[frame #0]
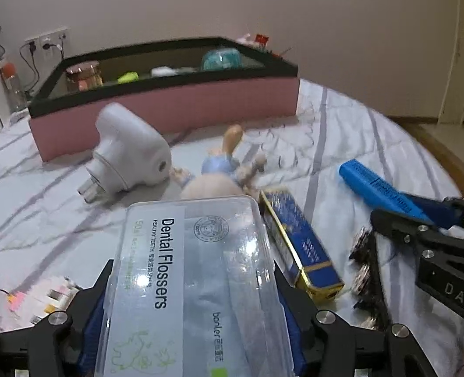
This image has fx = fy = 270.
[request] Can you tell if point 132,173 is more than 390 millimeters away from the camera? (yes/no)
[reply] no
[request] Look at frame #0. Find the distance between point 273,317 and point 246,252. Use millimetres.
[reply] 26
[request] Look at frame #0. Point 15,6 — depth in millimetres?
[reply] 760
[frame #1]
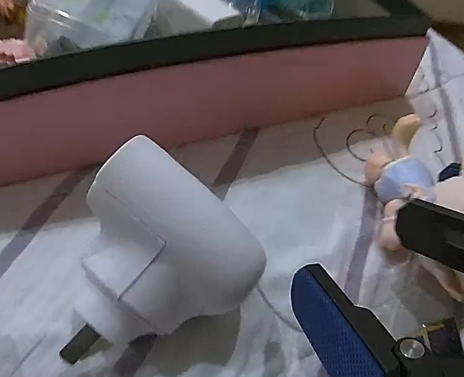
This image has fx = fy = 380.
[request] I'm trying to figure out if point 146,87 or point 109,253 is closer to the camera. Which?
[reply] point 109,253
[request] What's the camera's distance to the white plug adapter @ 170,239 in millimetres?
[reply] 99
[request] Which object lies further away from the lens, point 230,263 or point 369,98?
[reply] point 369,98
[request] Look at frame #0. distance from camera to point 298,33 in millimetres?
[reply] 1420
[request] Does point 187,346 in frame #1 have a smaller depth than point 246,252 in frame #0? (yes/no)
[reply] no
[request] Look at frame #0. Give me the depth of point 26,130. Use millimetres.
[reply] 257
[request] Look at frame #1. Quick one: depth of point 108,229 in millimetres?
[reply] 103
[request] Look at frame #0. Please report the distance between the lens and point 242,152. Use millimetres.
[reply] 230
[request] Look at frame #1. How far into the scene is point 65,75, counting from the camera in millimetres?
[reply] 121
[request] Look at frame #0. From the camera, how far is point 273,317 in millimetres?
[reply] 80
